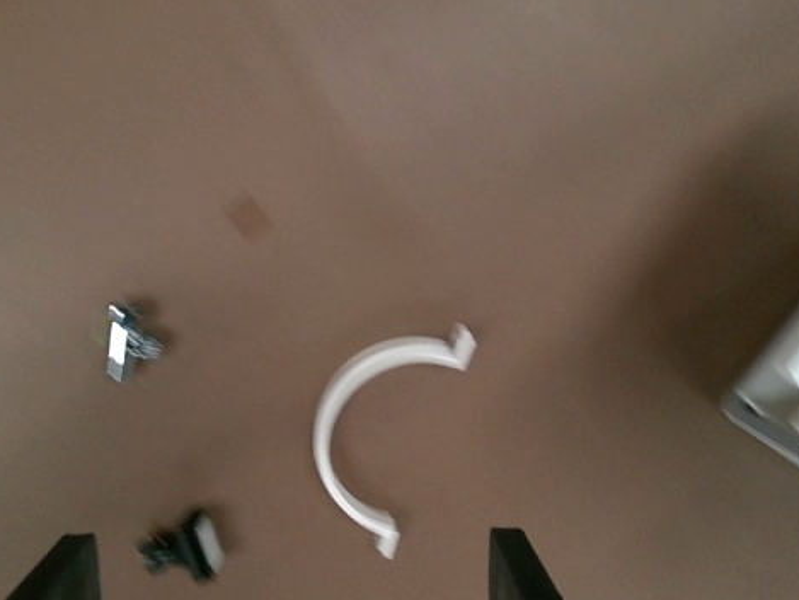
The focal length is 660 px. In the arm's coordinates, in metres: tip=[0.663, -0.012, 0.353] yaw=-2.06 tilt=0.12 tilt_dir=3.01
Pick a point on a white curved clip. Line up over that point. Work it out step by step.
White curved clip: pixel (396, 353)
Where the gripper would land: (305, 281)
Error right in the picture ≈ 0.070 m
Error up in the picture ≈ -0.059 m
Picture right, in the arm's axes = (cos(yaw), sin(yaw)) = (cos(-2.06), sin(-2.06)) = (-0.470, -0.883)
Picture up, in the arm's axes = (-sin(yaw), cos(yaw)) = (0.883, -0.470)
Move = error right · picture right + error up · picture up = 0.070 · (-0.470, -0.883) + (-0.059) · (0.883, -0.470) = (-0.085, -0.034) m
New position = tip + move = (0.663, -0.012) + (-0.085, -0.034) = (0.578, -0.046) m
Distance to move = √((-0.085)² + (-0.034)²) = 0.092 m
Already lined up (within 0.02 m)? 0.092 ≥ 0.02, so no
